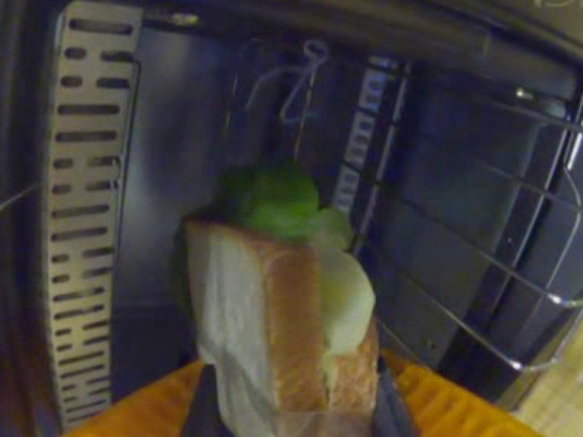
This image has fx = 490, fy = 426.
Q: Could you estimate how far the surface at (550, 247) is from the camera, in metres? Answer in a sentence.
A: From where the picture was taken, the surface at (550, 247) is about 0.135 metres away.
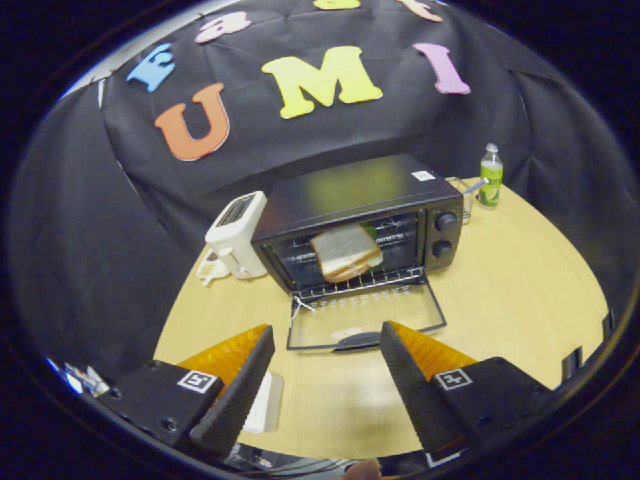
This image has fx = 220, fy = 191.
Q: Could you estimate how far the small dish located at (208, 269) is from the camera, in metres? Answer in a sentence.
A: From where the picture was taken, the small dish located at (208, 269) is about 0.576 metres away.
